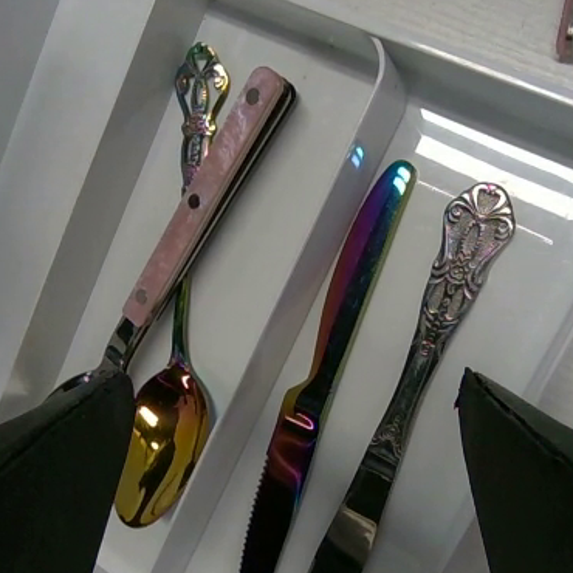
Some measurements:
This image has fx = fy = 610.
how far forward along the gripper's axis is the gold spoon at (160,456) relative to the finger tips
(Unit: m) Roughly 0.029 meters.
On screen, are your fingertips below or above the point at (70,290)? In the image, the fingertips are below the point at (70,290).
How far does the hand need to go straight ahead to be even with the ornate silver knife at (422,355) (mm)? It's 56 millimeters.
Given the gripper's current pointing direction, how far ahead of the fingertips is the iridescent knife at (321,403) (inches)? 1.9 inches from the fingertips.
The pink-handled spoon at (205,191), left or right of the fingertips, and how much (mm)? It's 40 millimeters to the left.
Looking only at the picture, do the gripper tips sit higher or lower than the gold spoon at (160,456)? In the picture, the gripper tips appear higher than the gold spoon at (160,456).
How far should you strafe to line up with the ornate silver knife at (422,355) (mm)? I'd say 45 millimeters to the right.
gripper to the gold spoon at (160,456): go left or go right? Should be left.
